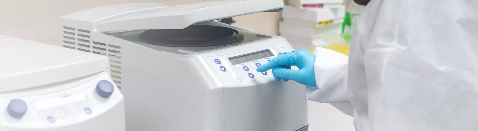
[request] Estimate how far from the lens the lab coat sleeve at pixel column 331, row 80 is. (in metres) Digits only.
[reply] 1.873
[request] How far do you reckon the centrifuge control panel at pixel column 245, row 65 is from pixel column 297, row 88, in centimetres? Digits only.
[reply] 20.1
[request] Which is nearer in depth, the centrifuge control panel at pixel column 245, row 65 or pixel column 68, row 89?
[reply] pixel column 68, row 89
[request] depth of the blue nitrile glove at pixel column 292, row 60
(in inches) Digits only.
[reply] 75.7
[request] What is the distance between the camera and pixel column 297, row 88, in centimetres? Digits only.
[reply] 195.6
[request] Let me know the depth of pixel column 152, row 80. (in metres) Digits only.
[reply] 1.819
